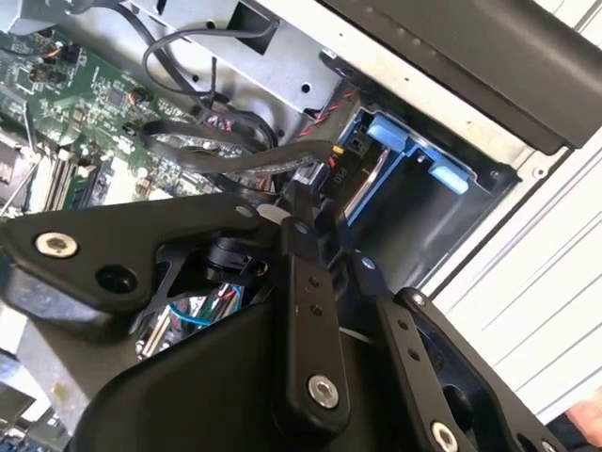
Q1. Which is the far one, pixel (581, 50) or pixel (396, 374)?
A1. pixel (581, 50)

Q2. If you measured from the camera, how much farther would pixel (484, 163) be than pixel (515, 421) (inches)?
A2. 2.6 inches

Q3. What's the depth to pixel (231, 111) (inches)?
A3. 11.4 inches

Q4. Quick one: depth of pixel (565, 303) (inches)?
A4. 13.1 inches

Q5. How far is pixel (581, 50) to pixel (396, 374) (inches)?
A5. 5.1 inches

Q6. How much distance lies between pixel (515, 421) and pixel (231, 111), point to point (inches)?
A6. 10.4 inches

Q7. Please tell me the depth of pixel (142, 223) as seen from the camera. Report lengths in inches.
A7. 3.4 inches

